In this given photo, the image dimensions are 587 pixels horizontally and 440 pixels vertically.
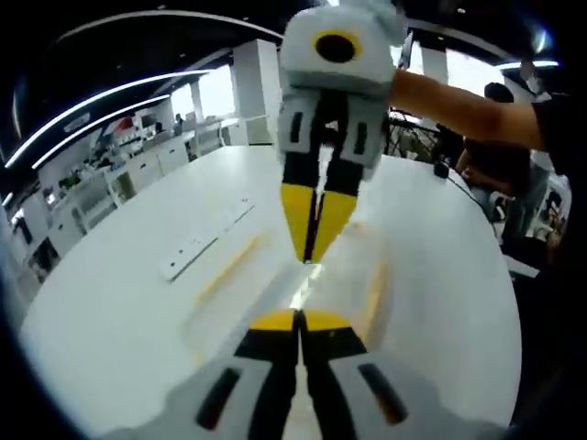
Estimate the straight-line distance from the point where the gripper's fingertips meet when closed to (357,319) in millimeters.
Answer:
123

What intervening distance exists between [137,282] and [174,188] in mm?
442

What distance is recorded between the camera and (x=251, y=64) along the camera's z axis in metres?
3.101

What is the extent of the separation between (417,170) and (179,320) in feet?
2.406

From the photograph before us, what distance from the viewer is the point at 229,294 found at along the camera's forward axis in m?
0.240

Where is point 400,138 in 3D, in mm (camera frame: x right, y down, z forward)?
(824, -644, 1296)

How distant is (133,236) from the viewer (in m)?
0.373

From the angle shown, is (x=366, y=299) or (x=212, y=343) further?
(x=366, y=299)

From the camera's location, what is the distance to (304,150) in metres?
0.135

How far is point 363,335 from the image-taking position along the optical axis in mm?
179

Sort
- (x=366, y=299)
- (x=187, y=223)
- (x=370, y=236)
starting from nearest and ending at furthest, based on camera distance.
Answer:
(x=366, y=299) → (x=370, y=236) → (x=187, y=223)

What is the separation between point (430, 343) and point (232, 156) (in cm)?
92.2

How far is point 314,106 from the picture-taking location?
0.121 m

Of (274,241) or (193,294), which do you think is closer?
(193,294)

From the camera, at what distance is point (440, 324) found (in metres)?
0.164

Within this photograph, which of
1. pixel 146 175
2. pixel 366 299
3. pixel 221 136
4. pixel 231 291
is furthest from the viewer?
pixel 221 136

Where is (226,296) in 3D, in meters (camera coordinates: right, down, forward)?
(-0.097, 0.106, 0.238)

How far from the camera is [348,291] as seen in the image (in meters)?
0.232

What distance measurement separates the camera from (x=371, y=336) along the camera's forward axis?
17.6cm

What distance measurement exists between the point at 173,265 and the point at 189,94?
6650 mm

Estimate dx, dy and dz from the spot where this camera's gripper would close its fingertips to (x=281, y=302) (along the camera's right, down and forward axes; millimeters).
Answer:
(-18, 55, 103)

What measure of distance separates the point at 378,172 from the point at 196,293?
0.555 meters

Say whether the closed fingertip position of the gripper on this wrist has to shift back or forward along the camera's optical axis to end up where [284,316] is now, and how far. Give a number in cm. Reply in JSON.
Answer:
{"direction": "back", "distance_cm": 2.8}

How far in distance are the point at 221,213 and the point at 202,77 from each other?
6.110 m

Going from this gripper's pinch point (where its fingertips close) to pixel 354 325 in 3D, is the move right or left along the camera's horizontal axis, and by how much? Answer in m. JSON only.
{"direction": "right", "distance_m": 0.068}

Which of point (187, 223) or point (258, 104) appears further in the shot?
point (258, 104)

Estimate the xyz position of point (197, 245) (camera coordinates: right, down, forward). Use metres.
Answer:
(-0.188, 0.049, 0.329)
